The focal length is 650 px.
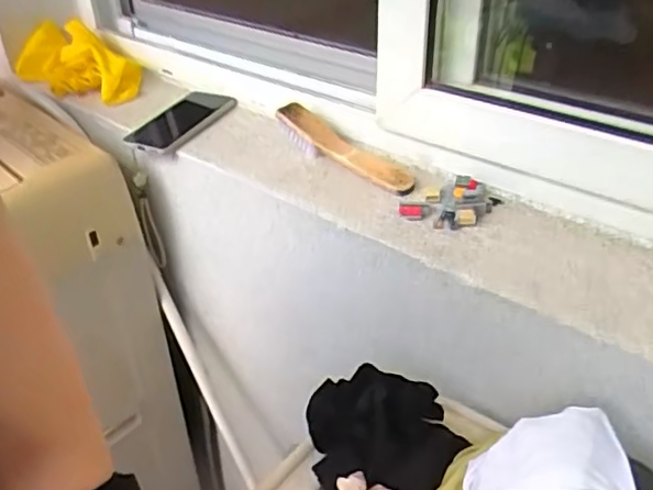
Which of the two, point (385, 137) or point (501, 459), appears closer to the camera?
point (501, 459)

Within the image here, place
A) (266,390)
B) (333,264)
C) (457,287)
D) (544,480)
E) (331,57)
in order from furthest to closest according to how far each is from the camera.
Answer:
(266,390) > (331,57) > (333,264) > (457,287) > (544,480)

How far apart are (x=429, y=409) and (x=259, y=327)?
0.342 metres

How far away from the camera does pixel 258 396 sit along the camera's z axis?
0.955 m

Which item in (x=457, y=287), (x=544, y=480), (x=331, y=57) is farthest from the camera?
(x=331, y=57)

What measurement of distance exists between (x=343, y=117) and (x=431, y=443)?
0.397m

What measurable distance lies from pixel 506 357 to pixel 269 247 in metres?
0.316

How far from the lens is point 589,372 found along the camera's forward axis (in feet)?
1.833

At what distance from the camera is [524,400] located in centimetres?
62.3

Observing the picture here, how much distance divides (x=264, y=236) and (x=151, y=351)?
320 mm

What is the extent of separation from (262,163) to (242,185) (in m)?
0.071

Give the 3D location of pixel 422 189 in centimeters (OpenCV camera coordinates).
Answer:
(10.5, -6.0, 70.7)

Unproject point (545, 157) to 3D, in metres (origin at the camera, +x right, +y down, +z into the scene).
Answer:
(0.210, -0.084, 0.622)

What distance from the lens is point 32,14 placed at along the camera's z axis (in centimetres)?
104.1

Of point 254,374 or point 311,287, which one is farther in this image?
point 254,374

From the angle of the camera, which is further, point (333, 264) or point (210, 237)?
point (210, 237)

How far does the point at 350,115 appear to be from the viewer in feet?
2.559

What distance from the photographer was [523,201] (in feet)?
2.208

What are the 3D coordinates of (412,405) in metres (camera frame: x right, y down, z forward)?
(0.080, 0.149, 0.603)

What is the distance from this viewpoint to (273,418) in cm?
94.8

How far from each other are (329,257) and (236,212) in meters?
0.158

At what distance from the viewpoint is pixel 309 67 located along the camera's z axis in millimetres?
856

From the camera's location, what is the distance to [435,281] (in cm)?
60.3
